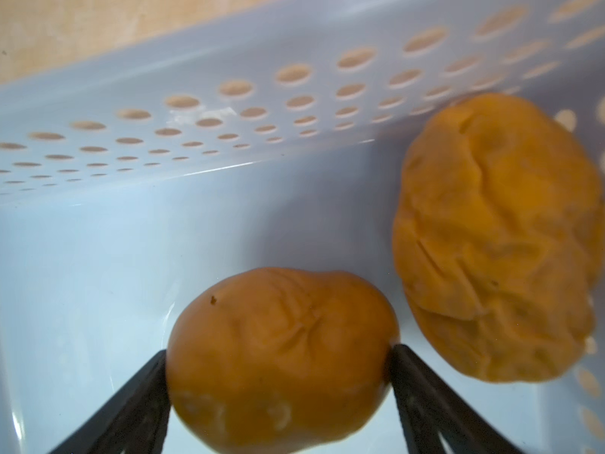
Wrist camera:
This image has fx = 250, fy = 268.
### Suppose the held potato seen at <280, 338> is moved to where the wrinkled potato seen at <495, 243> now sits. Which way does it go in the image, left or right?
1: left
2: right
2

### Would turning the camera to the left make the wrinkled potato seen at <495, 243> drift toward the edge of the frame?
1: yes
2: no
1

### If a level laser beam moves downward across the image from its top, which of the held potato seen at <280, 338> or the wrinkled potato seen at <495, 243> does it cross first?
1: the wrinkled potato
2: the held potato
1

